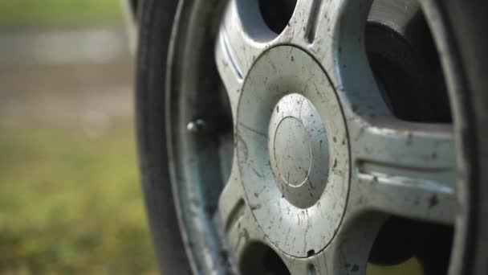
<question>check: width of the wheel spoke located at (x=405, y=170) < 3.9 inches? True or false?</question>
<answer>true</answer>
<question>From the image, estimate how long the wheel center cap located at (x=293, y=150) really is.</question>
<answer>About 6.3 inches.</answer>
<question>Using depth, how far is the wheel spoke located at (x=405, y=170) from the wheel center cap located at (x=293, y=150)?</question>
<answer>My estimate is 5.0 inches.</answer>
